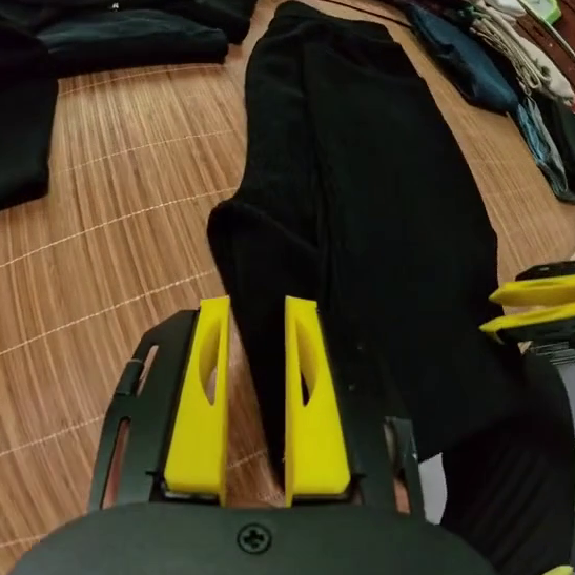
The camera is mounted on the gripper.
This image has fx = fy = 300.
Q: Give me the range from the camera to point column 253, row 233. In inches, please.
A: About 10.2 in from the camera.
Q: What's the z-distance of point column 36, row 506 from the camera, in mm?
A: Depth: 154 mm.
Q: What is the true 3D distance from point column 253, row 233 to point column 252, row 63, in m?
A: The distance is about 0.313 m.
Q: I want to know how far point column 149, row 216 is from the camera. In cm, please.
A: 27.1 cm from the camera.
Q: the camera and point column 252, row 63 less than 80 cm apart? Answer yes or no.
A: Yes
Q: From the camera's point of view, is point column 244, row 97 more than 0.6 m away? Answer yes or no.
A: No
